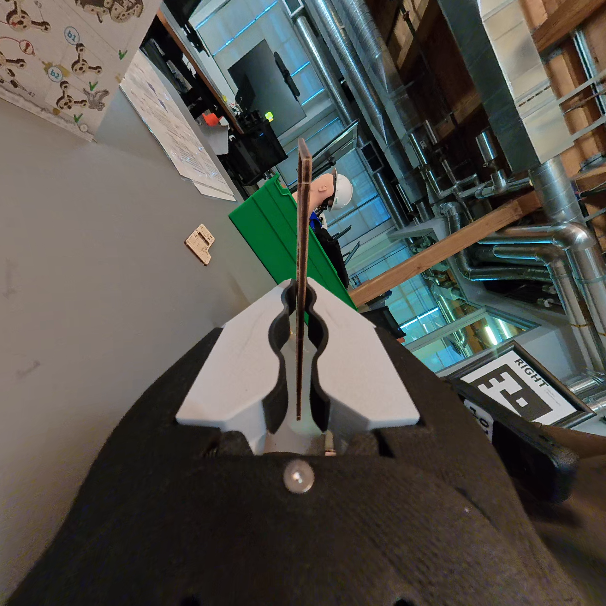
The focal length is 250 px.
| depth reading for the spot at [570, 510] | 21 centimeters |
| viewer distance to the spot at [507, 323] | 360 centimeters |
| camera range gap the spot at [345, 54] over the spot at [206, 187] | 396 centimeters |
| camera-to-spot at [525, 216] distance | 283 centimeters |
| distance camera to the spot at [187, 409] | 7 centimeters |
